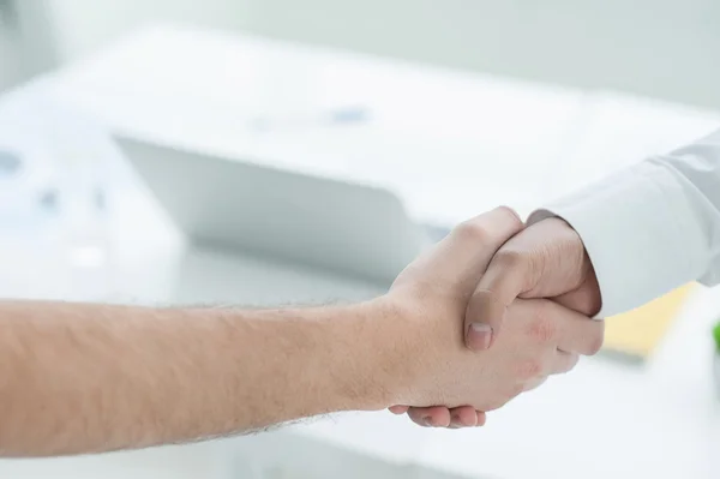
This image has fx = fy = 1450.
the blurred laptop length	0.3 meters.
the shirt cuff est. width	0.1 meters.
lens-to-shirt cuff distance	1.2 meters.
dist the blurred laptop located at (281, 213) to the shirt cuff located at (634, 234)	0.3 meters.
